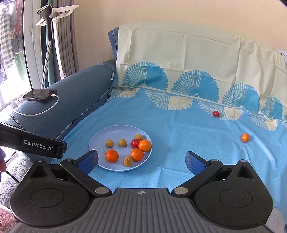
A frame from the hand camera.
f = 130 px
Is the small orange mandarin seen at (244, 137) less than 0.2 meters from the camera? no
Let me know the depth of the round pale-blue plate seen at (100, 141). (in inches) 17.1 inches
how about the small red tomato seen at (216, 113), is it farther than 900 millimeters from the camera no
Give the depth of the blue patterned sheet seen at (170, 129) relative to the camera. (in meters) 0.518 meters
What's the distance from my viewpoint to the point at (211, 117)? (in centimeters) 58.1 centimeters
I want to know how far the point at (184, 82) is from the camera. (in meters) 0.697 meters
